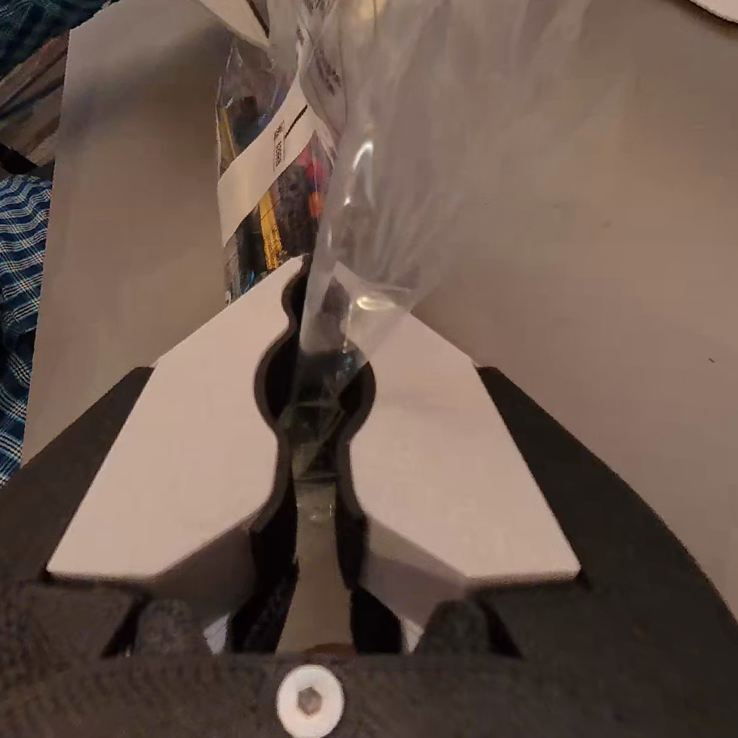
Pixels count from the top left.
From this vantage point, how far off is the point at 643,263, in cm?
17.0
the camera and the point at 707,650 more than 3cm apart?
Yes
How far do you reckon the bag at 409,9 is from the point at 585,43, in cm?
18.4
Work out how far the bag at 409,9 is from the camera's viewpoint. Report lengths in cm.
6.3
